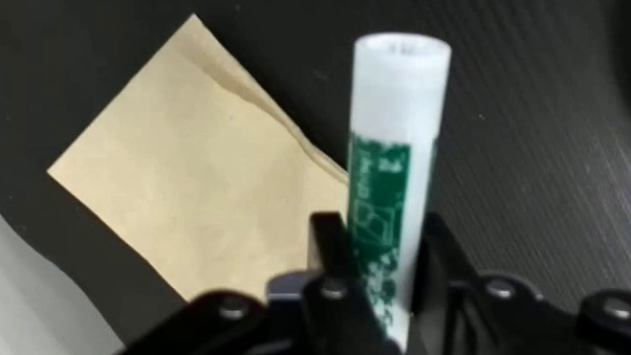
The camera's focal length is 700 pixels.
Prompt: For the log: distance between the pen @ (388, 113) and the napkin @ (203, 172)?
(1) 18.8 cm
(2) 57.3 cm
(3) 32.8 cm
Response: 1

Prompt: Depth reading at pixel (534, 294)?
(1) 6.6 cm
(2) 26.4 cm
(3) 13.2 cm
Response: 3

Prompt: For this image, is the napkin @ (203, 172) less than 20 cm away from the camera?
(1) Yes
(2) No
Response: 2

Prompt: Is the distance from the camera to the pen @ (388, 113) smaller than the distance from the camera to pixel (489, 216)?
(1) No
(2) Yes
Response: 2

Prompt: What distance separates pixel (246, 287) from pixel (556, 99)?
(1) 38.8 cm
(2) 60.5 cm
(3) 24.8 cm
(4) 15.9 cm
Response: 4

